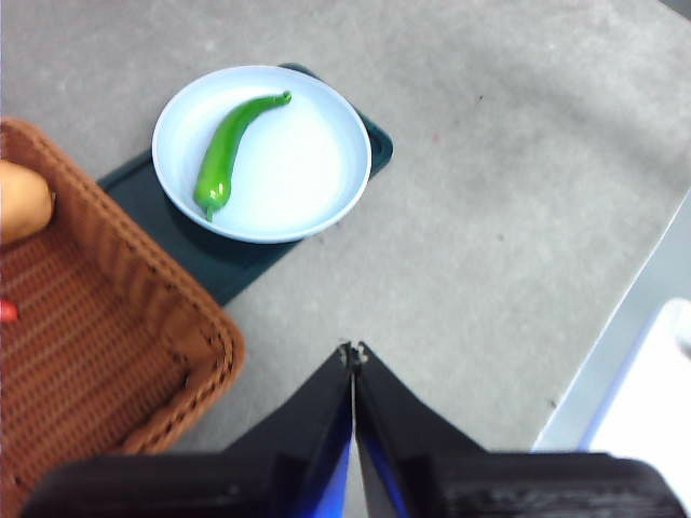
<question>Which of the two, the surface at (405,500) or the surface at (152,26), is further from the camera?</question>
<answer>The surface at (152,26)</answer>
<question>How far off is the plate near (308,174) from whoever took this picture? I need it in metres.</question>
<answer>0.487 m</answer>
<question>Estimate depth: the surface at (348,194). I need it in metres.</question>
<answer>0.471 m</answer>
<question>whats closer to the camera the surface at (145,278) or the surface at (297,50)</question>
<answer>The surface at (145,278)</answer>
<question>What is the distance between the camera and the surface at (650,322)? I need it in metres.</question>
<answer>0.475 m</answer>
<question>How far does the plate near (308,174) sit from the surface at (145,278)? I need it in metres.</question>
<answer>0.191 m</answer>
